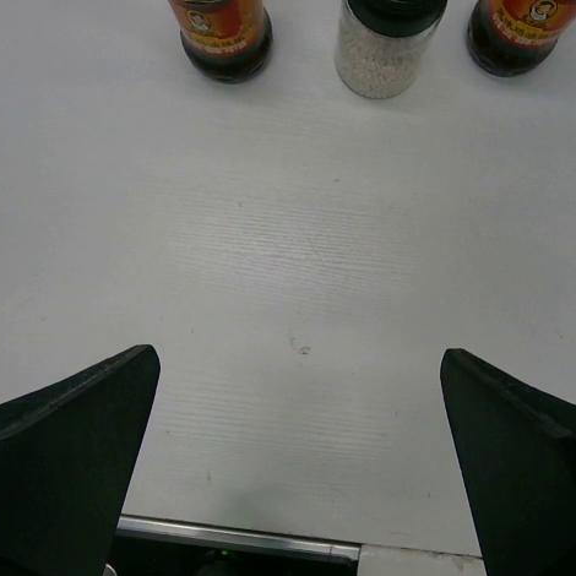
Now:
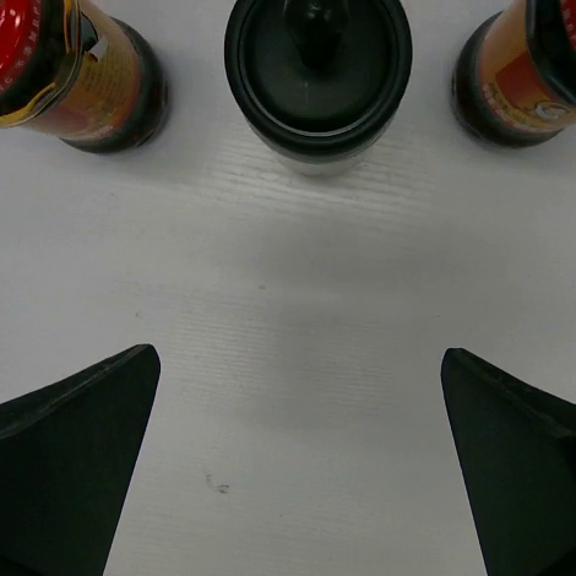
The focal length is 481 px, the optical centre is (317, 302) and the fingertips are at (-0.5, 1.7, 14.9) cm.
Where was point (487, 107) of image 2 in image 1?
[495, 32]
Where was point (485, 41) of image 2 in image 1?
out of view
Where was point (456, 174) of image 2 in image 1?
[475, 99]
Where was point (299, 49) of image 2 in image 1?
out of view
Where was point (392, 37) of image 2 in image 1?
out of view
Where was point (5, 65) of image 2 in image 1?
out of view
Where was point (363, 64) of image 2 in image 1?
out of view
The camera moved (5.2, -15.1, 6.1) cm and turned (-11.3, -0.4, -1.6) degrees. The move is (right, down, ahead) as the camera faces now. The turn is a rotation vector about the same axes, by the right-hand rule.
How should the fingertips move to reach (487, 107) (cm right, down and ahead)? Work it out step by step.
Match in image 1: (495, 32)
Lens distortion: small
Corrected for the turn = (495, 32) rotated by (11.3, 0.4, 1.6) degrees = (536, -105)
Parallax in y = -105 − 107 = -212 px
Pixels from centre = -105 − 302 = -407 px
Depth = (focal length × move down − pixels from centre × move ahead) ÷ parallax = (481 × (-15.1) − (-407) × 6.1) ÷ (-212) = (-7263.1 − (-2482.7)) ÷ (-212) = -4780.4 ÷ (-212) = 22.5 cm
Right of the camera = (x − centre x) × depth ÷ focal length = (487 − 317) × 22.5 ÷ 481 = 8.0 cm
Down from the camera = (y − centre y) × depth ÷ focal length = (107 − 302) × 22.5 ÷ 481 = -9.1 cm
From the fingertips = (right, down, depth) − fingertips = (8.0, -9.1, 22.5) − (-0.5, 1.7, 14.9) = (8.5, -10.8, 7.6) cm
Is that point where the fingertips would close? no
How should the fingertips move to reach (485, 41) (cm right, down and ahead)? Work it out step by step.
Match in image 1: out of view, so can't triangulate
Depth ≈ 20.9 cm
Right of the camera ≈ 7.4 cm
Down from the camera ≈ -11.5 cm
From the fingertips = (right, down, depth) − fingertips = (7.4, -11.5, 20.9) − (-0.5, 1.7, 14.9) = (7.9, -13.2, 6.0) cm
Is that point where the fingertips would close? no
